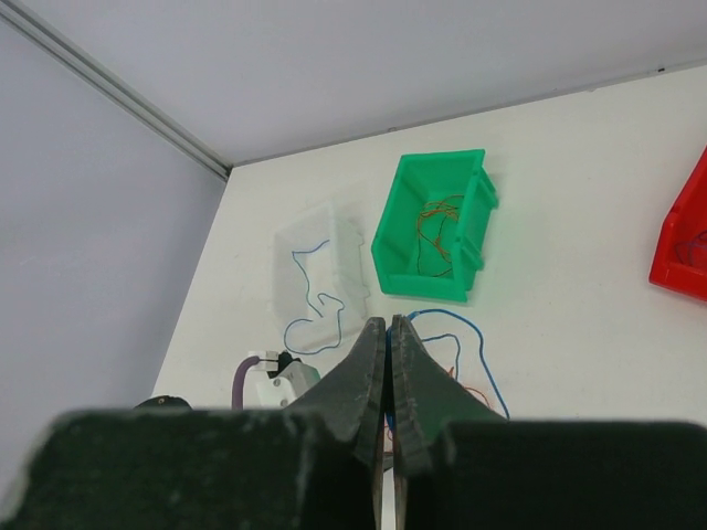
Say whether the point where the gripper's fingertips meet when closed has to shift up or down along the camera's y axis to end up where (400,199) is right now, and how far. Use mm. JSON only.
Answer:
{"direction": "up", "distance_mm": 105}

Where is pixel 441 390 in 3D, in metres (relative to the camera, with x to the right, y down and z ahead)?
(0.016, 0.023, 0.087)

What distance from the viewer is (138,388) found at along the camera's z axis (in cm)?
87.2

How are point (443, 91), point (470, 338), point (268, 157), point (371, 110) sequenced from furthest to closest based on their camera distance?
point (268, 157) > point (371, 110) > point (443, 91) > point (470, 338)

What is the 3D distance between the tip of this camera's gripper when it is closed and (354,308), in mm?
471

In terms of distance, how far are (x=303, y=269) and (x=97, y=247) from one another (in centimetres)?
36.6

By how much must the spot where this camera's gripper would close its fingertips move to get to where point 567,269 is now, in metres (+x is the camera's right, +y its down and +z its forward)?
(0.233, -0.013, 0.377)

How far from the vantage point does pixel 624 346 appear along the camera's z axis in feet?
1.504

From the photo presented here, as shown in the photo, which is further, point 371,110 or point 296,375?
point 371,110

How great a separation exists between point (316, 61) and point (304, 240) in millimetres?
266

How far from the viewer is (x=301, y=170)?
2.884 feet

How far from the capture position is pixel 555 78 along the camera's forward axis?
63.7 centimetres

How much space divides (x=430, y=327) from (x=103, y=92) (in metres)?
0.691

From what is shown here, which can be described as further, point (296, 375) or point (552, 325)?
point (552, 325)

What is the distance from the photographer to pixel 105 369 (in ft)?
2.719

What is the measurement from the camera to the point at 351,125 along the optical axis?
0.823m

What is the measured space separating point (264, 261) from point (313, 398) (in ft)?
2.464

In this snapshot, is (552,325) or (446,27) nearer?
(552,325)

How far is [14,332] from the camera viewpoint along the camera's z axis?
2.393 feet

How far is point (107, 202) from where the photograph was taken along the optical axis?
0.851 metres

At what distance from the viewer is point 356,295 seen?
635 millimetres

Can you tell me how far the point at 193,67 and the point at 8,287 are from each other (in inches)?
16.86

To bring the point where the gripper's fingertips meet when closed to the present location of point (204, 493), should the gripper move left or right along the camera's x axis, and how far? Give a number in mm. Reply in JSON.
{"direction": "left", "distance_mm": 21}

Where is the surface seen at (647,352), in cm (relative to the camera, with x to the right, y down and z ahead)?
(29.1, 8.7, 44.4)

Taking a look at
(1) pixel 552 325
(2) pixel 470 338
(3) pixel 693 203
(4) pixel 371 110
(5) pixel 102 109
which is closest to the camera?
(3) pixel 693 203

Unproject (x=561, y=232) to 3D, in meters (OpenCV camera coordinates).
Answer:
(0.248, -0.039, 0.548)

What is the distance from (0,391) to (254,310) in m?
0.362
